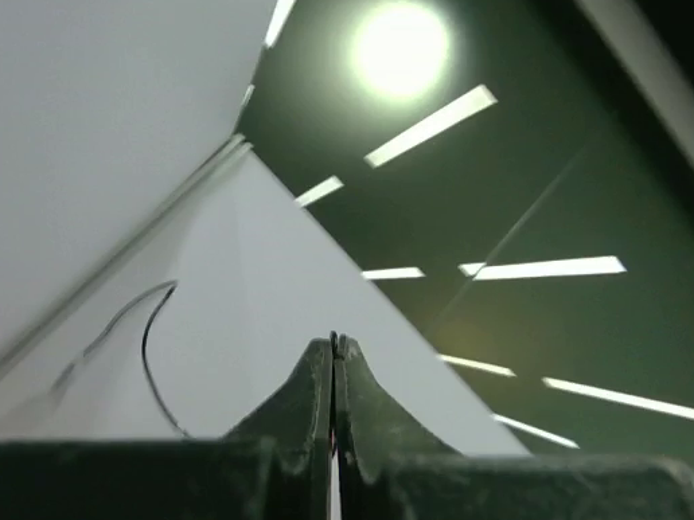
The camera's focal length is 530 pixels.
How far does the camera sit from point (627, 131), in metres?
2.426
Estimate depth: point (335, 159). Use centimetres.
261.1
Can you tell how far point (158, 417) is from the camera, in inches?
35.3
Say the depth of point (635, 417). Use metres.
2.586
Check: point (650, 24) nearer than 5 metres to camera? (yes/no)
yes
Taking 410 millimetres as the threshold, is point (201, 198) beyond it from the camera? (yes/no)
yes
